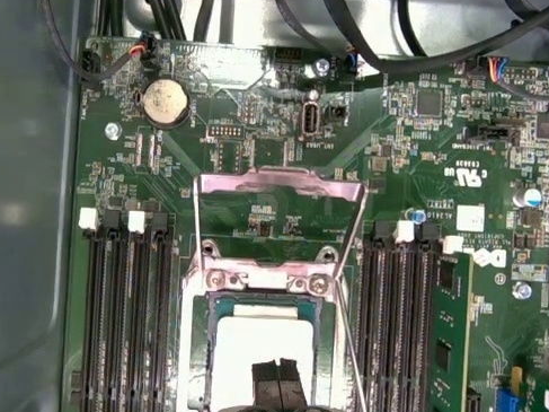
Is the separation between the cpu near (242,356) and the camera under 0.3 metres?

Yep

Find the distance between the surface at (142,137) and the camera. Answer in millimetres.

203 millimetres

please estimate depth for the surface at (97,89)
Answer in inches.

8 inches

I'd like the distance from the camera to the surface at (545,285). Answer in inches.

9 inches

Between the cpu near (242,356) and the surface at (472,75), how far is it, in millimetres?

168 millimetres

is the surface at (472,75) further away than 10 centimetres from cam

Yep

